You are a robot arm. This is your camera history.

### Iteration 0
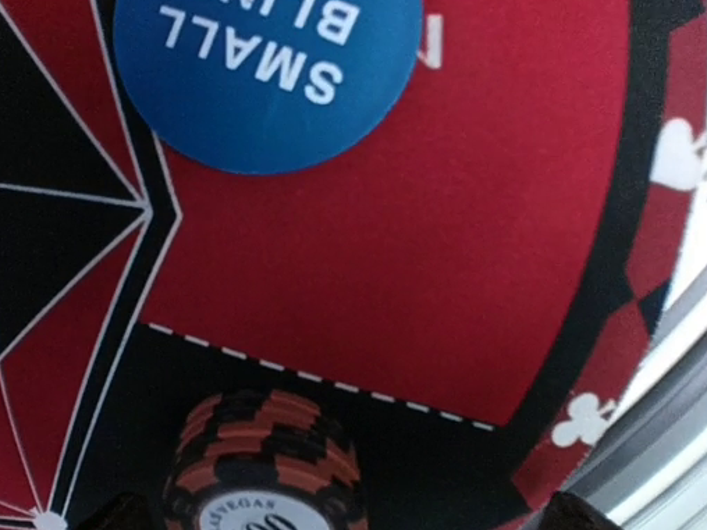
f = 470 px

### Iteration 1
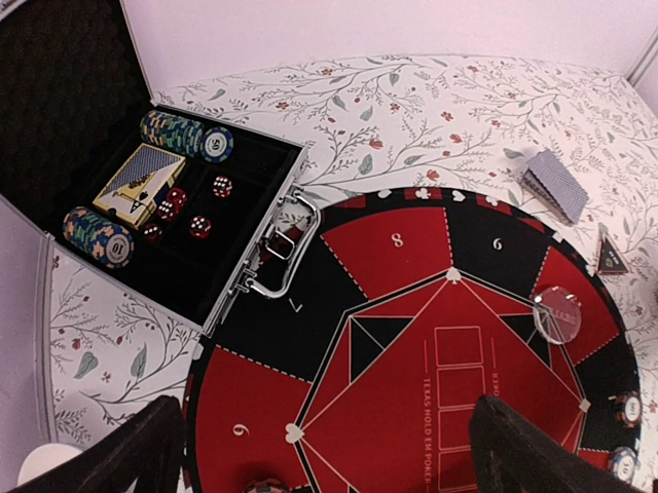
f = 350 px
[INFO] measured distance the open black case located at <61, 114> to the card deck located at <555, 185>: 20.9 inches
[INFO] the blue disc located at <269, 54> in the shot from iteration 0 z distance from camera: 2.6 inches
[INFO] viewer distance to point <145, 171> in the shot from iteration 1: 12.8 inches
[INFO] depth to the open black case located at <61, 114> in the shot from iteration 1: 9.8 inches
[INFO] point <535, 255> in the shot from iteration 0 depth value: 3.2 inches
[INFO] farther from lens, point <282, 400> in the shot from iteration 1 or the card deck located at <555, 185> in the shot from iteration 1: The card deck located at <555, 185> in the shot from iteration 1
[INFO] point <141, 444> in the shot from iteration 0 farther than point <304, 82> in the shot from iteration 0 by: 1.1 inches
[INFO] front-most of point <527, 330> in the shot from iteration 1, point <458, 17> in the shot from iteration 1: Point <527, 330> in the shot from iteration 1
